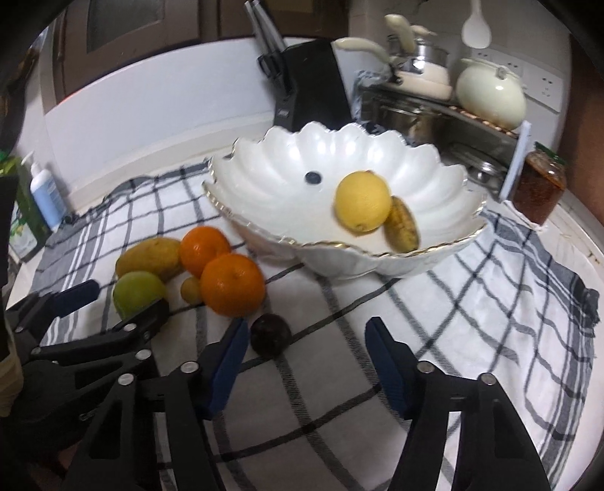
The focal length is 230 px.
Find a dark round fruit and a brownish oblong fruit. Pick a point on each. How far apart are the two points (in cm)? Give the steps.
Dark round fruit: at (271, 334), depth ≈ 14.2 cm
Brownish oblong fruit: at (402, 224), depth ≈ 18.8 cm
Difference across the image ≈ 13.1 cm
Depth difference = 18.8 − 14.2 = 4.6 cm
Straight-line distance = √(difference across the image² + depth difference²) = √(13.1² + 4.6²) = 13.9 cm
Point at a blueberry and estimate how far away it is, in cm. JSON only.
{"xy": [313, 177], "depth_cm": 29.0}
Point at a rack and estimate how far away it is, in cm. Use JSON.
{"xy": [433, 108], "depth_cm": 33.3}
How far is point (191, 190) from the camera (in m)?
0.310
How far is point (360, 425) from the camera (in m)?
0.114
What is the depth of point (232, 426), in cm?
11.2
